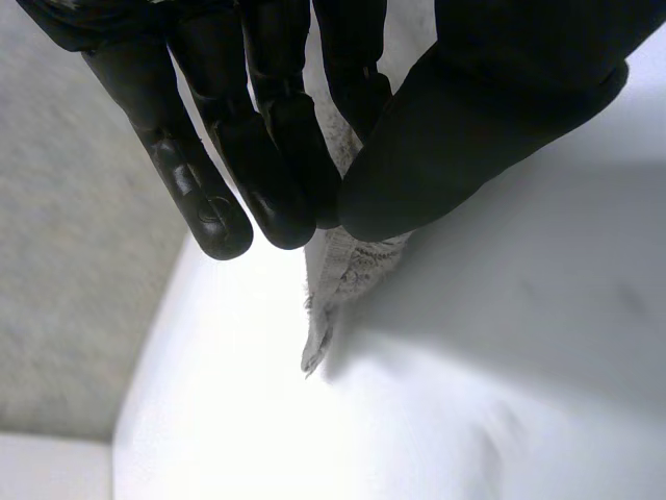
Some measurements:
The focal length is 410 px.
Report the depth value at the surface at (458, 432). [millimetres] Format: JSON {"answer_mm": 118}
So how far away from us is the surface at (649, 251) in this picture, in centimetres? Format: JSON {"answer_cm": 9.3}
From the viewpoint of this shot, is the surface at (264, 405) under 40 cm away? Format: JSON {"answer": true}
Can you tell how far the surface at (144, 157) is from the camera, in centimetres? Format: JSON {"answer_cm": 57.8}
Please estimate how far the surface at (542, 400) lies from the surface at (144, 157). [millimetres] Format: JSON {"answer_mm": 601}
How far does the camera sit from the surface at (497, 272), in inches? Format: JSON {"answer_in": 5.0}
